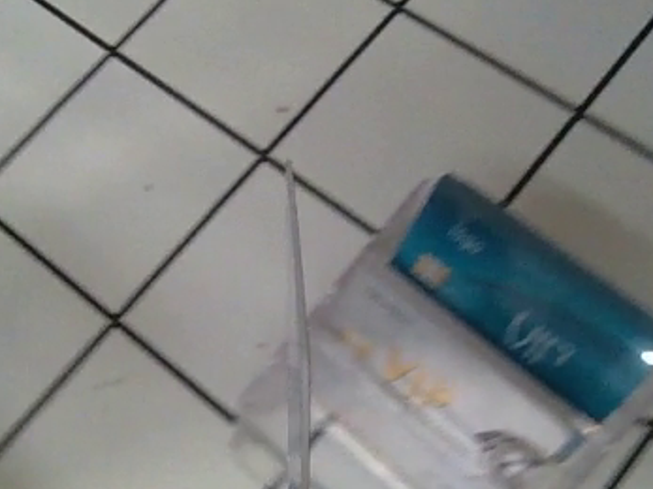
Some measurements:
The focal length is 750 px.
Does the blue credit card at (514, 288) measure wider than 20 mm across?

yes

